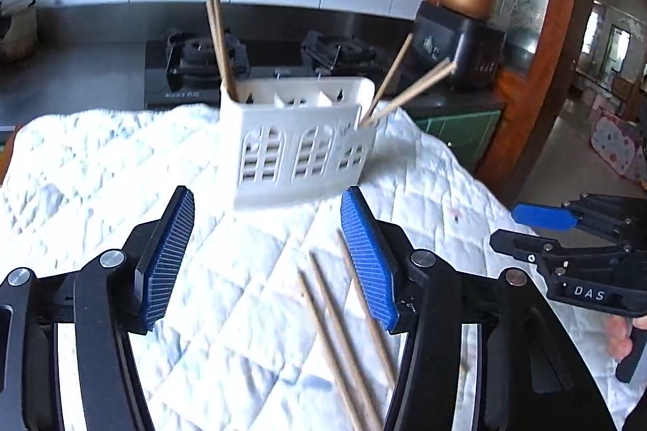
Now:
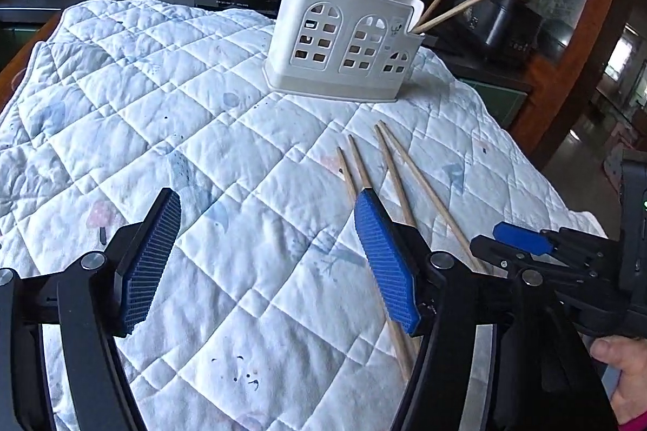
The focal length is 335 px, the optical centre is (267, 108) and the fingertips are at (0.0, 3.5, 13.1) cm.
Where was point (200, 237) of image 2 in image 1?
[177, 387]
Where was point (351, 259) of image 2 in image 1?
[318, 386]
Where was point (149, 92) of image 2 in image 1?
[107, 237]
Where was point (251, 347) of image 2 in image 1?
out of view
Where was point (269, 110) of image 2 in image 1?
[225, 239]
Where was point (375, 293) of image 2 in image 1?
[342, 410]
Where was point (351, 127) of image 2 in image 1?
[311, 239]
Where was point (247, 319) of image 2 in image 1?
out of view
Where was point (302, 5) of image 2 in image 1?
[241, 134]
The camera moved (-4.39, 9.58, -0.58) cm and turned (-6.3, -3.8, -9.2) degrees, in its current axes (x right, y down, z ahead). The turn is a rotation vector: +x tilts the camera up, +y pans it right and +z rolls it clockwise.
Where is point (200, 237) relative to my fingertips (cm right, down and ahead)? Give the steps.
In image 1: (177, 387)
Lens distortion: too large to triangulate
Depth ≈ 22.3 cm
Right of the camera ≈ -4.8 cm
Down from the camera ≈ 9.2 cm
From the fingertips = (right, down, depth) - fingertips = (-4.8, 9.2, 22.3) - (0.0, 3.5, 13.1) = (-4.8, 5.7, 9.2) cm
If I closed now, would that point be between the fingertips? no
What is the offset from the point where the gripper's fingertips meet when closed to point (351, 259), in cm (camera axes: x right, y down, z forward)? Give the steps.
In image 1: (318, 386)
Lens distortion: too large to triangulate
Depth ≈ 23.2 cm
Right of the camera ≈ 6.5 cm
Down from the camera ≈ 11.6 cm
From the fingertips = (right, down, depth) - fingertips = (6.5, 11.6, 23.2) - (0.0, 3.5, 13.1) = (6.5, 8.1, 10.1) cm
If I closed now, would that point be between the fingertips? no
